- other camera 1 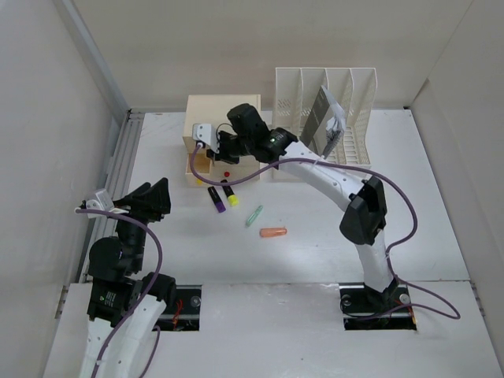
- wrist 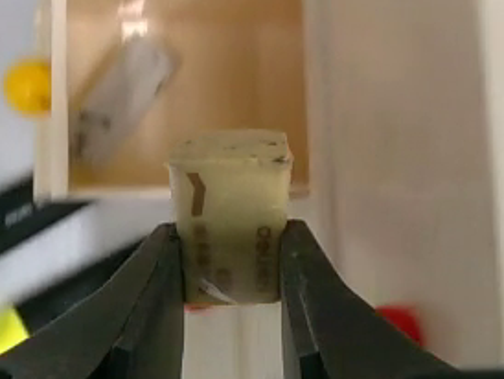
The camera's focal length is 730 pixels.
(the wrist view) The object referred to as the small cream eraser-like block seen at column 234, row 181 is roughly 3.4 cm long.
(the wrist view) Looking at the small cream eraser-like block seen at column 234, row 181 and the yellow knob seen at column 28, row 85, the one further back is the yellow knob.
